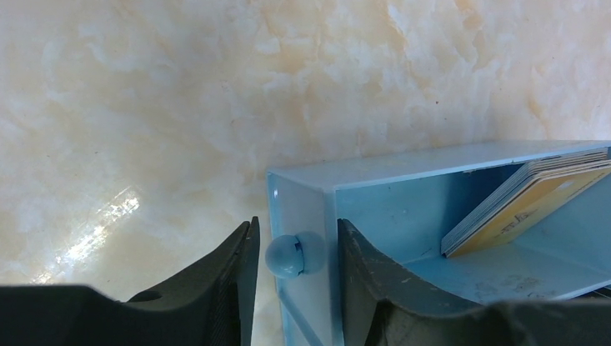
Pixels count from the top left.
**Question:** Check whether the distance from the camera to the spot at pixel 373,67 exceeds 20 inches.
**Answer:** No.

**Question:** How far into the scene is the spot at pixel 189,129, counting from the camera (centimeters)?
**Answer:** 17.1 centimeters.

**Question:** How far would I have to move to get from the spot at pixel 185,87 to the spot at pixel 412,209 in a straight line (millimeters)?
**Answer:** 146 millimeters.

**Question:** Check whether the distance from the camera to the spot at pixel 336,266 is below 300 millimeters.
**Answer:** Yes.

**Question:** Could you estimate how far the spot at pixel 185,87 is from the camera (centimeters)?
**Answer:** 16.8 centimeters.

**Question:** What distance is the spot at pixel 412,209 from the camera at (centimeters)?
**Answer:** 22.0 centimeters.

